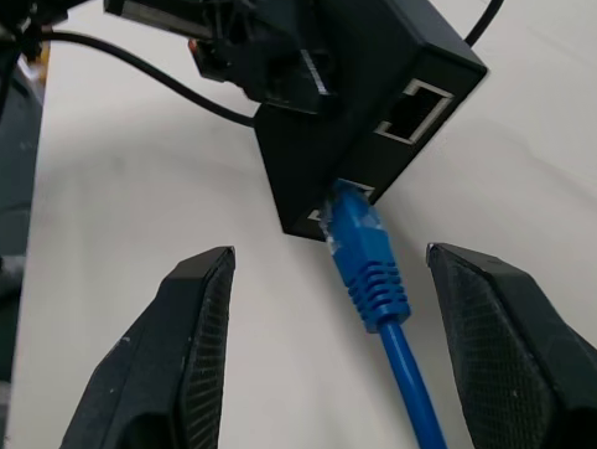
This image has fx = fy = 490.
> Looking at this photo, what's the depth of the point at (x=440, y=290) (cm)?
10.5
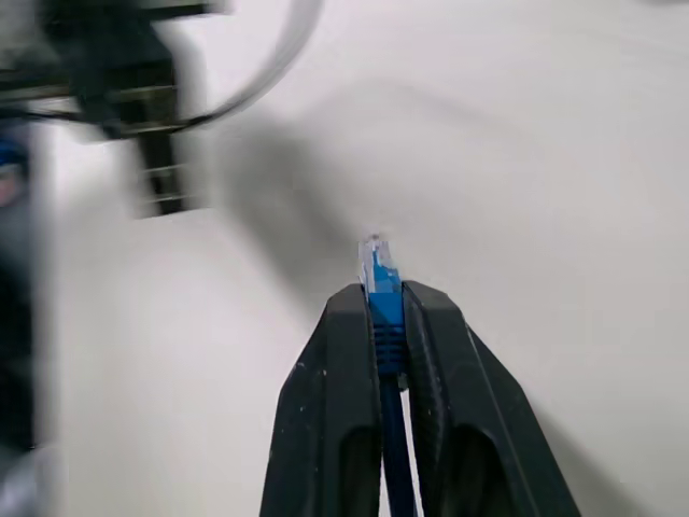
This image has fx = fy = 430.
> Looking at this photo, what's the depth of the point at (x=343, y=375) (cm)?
6.5
